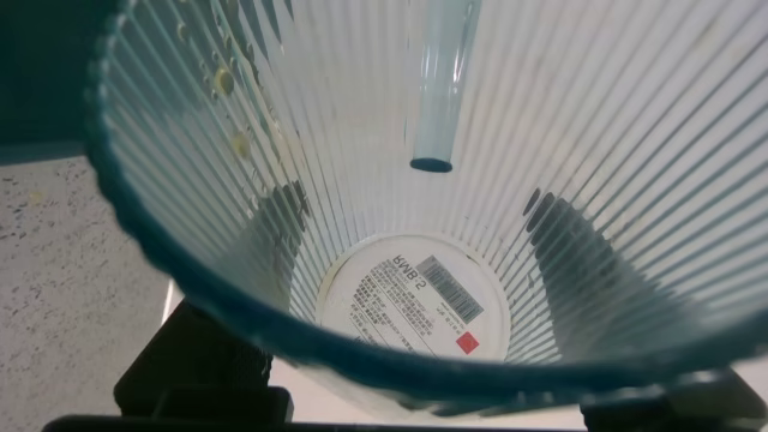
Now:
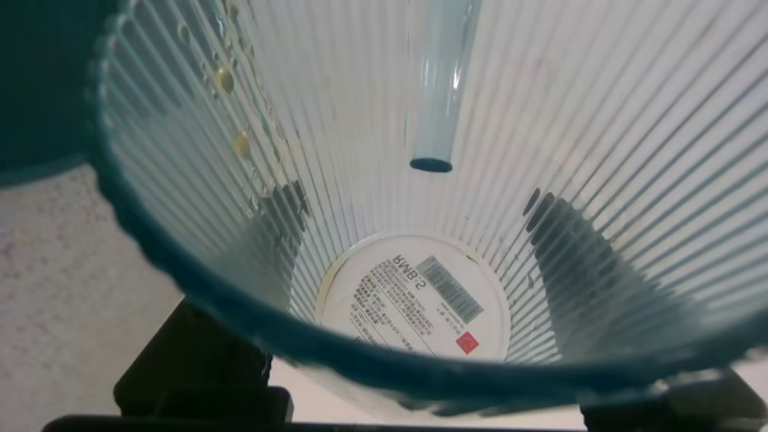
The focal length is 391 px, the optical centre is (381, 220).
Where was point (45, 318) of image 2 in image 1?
[39, 282]
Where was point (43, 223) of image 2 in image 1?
[56, 187]
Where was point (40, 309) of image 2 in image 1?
[37, 272]
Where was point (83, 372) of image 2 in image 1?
[65, 341]
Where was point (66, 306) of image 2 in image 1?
[62, 272]
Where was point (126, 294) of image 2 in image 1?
[119, 267]
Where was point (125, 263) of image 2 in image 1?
[124, 236]
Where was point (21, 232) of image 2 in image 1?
[34, 193]
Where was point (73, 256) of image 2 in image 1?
[78, 223]
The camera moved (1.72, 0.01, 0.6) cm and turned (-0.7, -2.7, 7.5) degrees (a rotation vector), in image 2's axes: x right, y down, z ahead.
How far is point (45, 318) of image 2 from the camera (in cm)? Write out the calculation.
Same point in image 1: (39, 282)
Lens distortion: small
Without the rotation = (39, 282) rotated by (0.7, 2.7, -7.5) degrees = (81, 316)
Shift in x = 81 - 45 = 36 px
Pixels from centre = 81 - 381 = -300 px
Depth = (focal length * move right - pixels from centre * move ahead) / shift = (391 * 1.72 - (-300) * 0.6) / 36 = (672.52 - (-180)) / 36 = 852.52 / 36 = 23.7 cm
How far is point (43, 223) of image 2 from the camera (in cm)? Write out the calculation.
Same point in image 1: (56, 187)
Lens distortion: small
Without the rotation = (56, 187) rotated by (0.7, 2.7, -7.5) degrees = (84, 223)
Shift in x = 84 - 43 = 41 px
Pixels from centre = 84 - 381 = -297 px
Depth = (focal length * move right - pixels from centre * move ahead) / shift = (391 * 1.72 - (-297) * 0.6) / 41 = (672.52 - (-178.2)) / 41 = 850.72 / 41 = 20.7 cm
